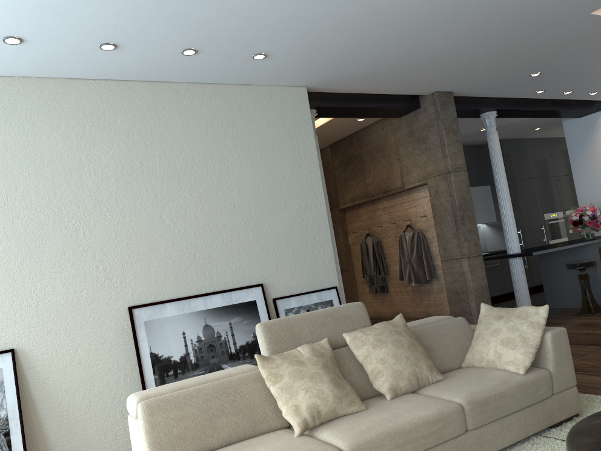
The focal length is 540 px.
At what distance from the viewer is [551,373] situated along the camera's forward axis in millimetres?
3314

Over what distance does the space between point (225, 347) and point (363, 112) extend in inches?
129

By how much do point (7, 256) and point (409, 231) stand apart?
478 centimetres

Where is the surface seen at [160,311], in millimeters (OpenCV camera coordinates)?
(-1130, 696, 4336)

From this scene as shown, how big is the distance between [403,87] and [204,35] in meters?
2.75

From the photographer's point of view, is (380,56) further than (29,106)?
Yes

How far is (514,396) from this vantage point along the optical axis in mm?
3095

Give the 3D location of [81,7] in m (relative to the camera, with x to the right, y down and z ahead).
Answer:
(-1.33, -1.32, 3.27)

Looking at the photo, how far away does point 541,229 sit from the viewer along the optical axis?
34.1 feet

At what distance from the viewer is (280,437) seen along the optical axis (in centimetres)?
275

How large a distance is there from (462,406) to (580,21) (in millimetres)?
3749

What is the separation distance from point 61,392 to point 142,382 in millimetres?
564

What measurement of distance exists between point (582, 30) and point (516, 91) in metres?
1.88

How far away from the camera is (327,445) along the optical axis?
256cm

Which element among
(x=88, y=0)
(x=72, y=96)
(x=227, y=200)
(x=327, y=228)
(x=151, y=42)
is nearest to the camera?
(x=88, y=0)

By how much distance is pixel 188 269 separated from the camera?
453 centimetres

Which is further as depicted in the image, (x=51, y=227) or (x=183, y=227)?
(x=183, y=227)

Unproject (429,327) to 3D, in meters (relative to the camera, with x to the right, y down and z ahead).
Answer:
(0.90, 0.71, 3.73)

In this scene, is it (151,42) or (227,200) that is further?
(227,200)

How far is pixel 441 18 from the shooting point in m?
4.26

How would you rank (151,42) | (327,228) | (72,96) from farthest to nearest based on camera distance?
(327,228), (72,96), (151,42)

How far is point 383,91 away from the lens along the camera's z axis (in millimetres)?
5976

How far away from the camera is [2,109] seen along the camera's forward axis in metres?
4.01
